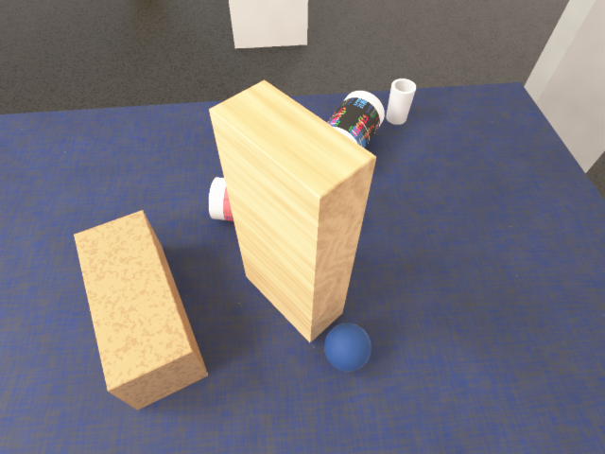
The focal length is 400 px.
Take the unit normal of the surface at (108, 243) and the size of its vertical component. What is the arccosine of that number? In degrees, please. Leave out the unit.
0
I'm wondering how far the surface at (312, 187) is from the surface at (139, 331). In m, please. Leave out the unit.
0.192
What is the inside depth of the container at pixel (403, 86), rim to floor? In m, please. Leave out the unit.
0.045
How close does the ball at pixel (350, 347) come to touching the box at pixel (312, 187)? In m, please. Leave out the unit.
0.009
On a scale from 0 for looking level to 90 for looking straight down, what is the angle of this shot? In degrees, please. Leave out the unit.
54
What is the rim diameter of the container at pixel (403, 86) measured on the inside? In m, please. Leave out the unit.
0.024
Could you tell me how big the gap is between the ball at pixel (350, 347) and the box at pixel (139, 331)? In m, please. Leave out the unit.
0.102
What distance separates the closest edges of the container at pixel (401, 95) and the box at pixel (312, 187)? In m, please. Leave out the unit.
0.251
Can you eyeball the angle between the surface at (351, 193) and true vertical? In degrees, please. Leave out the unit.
0
